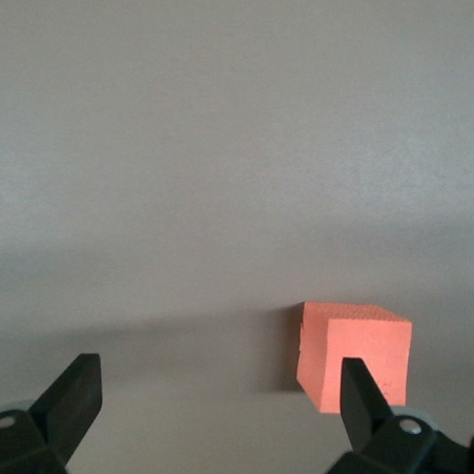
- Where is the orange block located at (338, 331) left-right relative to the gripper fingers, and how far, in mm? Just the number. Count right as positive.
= 69
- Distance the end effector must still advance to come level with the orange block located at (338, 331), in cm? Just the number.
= 9.6
